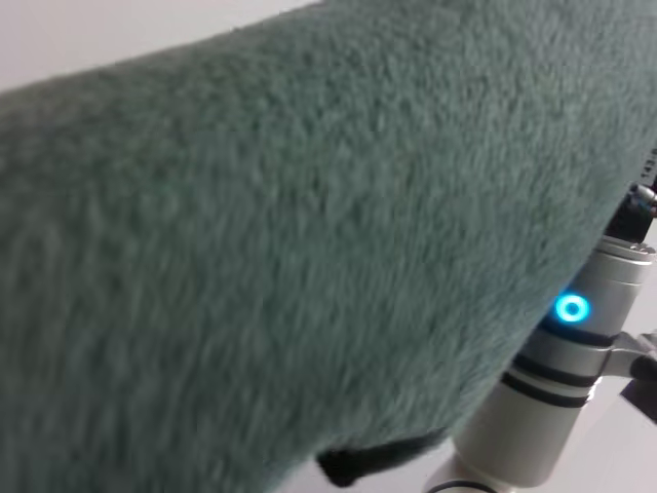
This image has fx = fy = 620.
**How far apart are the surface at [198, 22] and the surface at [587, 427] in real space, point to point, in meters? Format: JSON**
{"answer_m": 0.700}

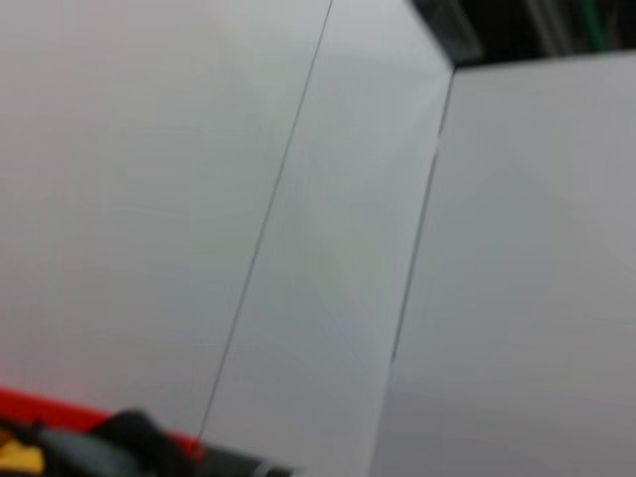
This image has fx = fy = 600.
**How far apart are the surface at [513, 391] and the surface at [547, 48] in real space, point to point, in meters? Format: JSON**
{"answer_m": 2.245}

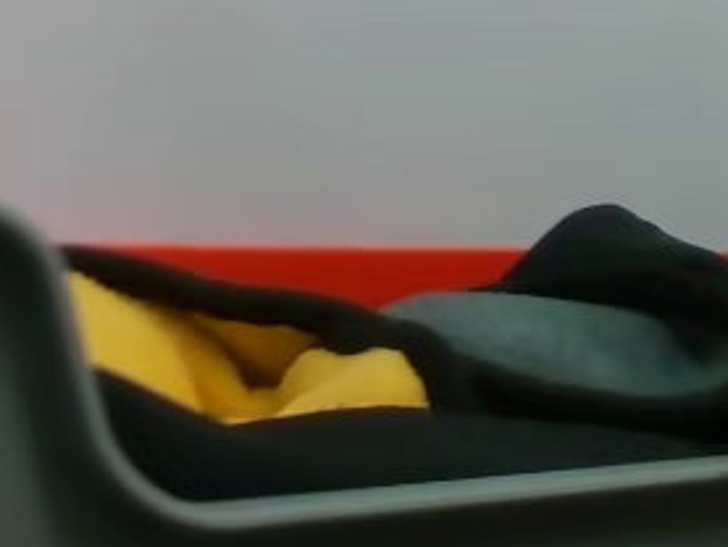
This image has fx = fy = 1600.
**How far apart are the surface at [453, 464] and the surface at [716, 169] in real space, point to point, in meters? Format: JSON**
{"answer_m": 0.385}

